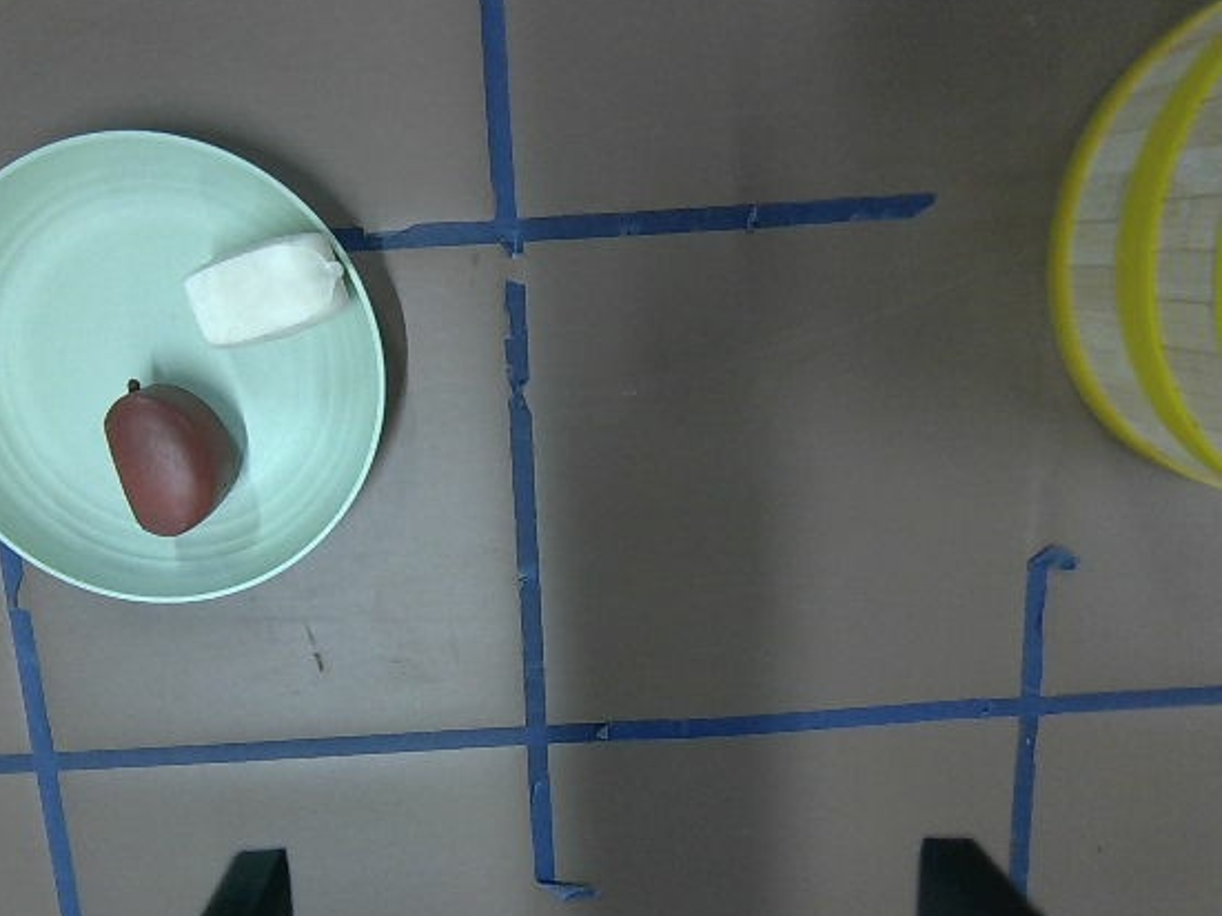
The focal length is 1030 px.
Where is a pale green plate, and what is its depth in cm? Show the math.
Position in the image: (52, 302)
Edges: (147, 134), (147, 599)
Apparent size = 599 − 134 = 465 px
Physical size ≈ 19.8 cm
Distance = focal length × physical size / apparent size = 1030 × 19.8 / 465 = 43.9 cm
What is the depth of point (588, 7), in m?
0.427
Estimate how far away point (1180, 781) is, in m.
0.512
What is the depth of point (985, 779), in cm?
51.1
